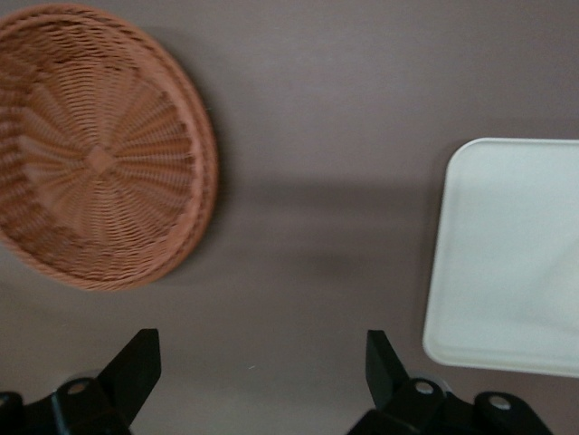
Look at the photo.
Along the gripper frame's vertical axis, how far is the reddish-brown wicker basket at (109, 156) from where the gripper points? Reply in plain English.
In the tool frame, the vertical correction needed to align with the reddish-brown wicker basket at (109, 156) is 9 cm up.
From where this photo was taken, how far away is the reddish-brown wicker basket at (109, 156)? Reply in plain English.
In camera coordinates, the reddish-brown wicker basket has a depth of 40 cm.
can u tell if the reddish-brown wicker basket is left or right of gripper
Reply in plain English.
Relative to my fingers, the reddish-brown wicker basket is on my left.
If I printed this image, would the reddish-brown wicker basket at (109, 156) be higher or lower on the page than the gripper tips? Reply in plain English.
The reddish-brown wicker basket at (109, 156) is higher in the image.
